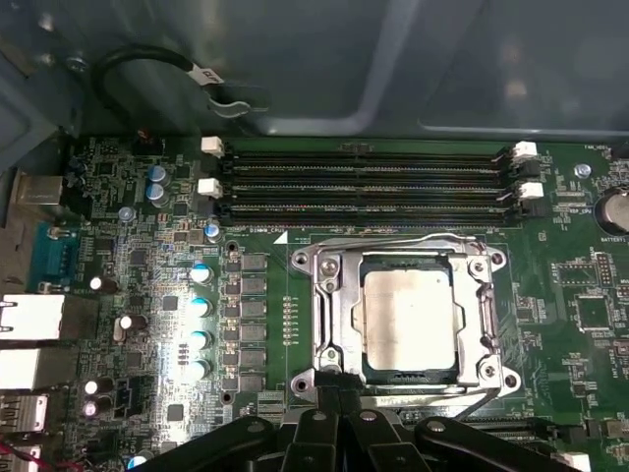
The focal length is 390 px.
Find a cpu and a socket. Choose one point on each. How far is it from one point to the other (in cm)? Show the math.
Cpu: pixel (408, 323), depth: about 17.2 cm
Socket: pixel (324, 296), depth: about 17.6 cm
Difference in the image plane: about 3.8 cm
Depth difference = 17.6 - 17.2 = 0.4 cm
Distance = sqrt(difference in the image plane^2 + depth difference^2) = sqrt(3.8^2 + 0.4^2) = 3.8 cm
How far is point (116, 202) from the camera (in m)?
0.186
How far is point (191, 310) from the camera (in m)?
0.168
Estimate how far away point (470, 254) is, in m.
0.184
